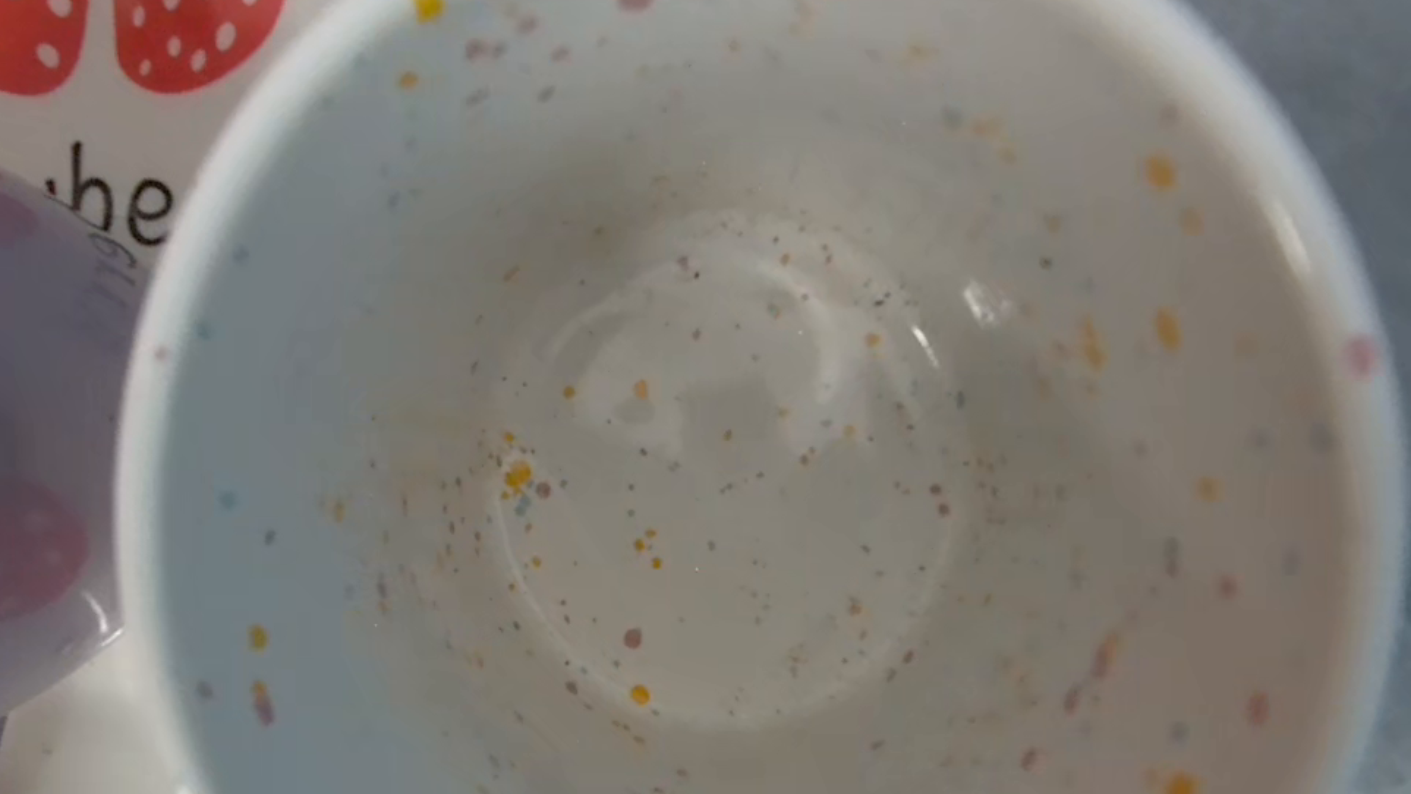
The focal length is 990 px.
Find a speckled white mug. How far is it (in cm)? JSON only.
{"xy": [765, 459], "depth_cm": 15.3}
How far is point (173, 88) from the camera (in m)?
0.17
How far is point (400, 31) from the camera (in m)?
0.07
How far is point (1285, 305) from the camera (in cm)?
6.3
